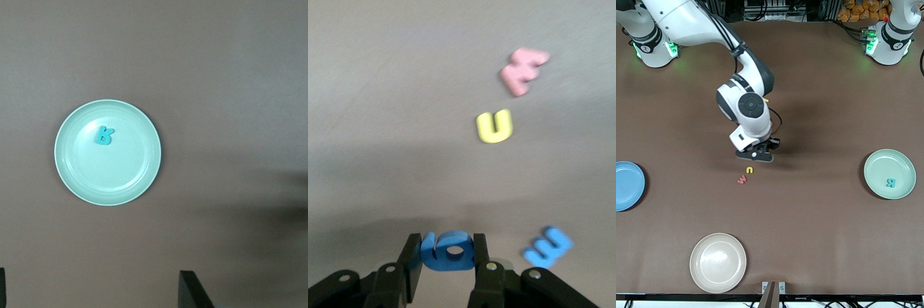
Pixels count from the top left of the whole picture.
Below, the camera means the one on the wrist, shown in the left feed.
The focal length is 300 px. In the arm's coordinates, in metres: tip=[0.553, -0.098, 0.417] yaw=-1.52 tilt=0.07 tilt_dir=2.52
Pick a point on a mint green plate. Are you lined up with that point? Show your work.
Mint green plate: at (81, 182)
Going straight down, the gripper lands at: (115, 174)
Gap right in the picture ≈ -0.066 m
Gap up in the picture ≈ -0.016 m
Picture right, in the arm's axes = (cos(yaw), sin(yaw)) = (cos(-1.52), sin(-1.52)) = (0.051, -0.999)
Picture up, in the arm's axes = (-sin(yaw), cos(yaw)) = (0.999, 0.051)
Move = gap right × picture right + gap up × picture up = -0.066 × (0.051, -0.999) + (-0.016) × (0.999, 0.051) = (-0.019, 0.065) m
Target = tip + move = (0.553, -0.098) + (-0.019, 0.065) = (0.534, -0.033) m
Length of the move = √((-0.019)² + 0.065²) = 0.068 m
Lined up (within 0.02 m)? 0.068 ≥ 0.02, so no
